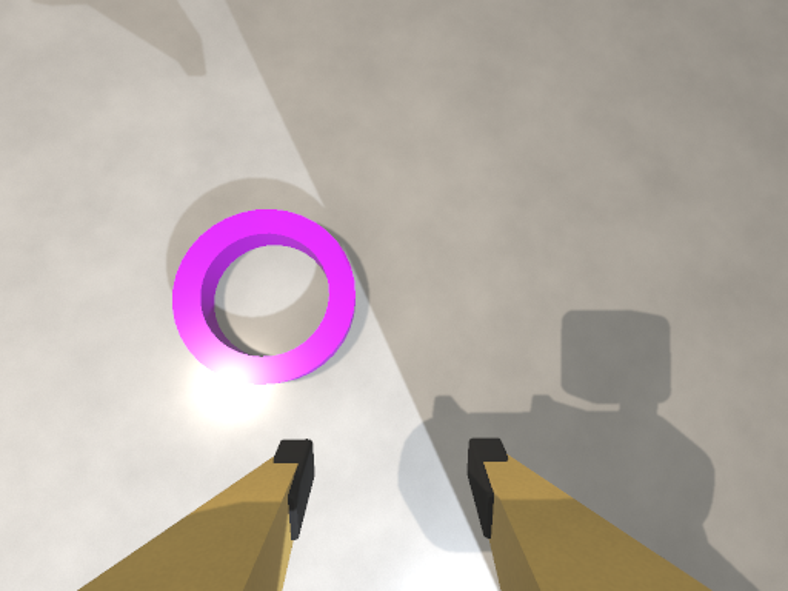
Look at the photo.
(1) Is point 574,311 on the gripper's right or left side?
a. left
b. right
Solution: b. right
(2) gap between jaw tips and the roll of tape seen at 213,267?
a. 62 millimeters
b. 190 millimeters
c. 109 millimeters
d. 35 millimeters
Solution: b. 190 millimeters
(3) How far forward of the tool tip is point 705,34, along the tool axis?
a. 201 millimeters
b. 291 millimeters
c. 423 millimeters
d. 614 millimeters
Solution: b. 291 millimeters
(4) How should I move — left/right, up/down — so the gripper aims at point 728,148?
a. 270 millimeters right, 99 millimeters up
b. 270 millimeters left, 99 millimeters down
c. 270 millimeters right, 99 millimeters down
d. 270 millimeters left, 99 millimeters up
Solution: a. 270 millimeters right, 99 millimeters up
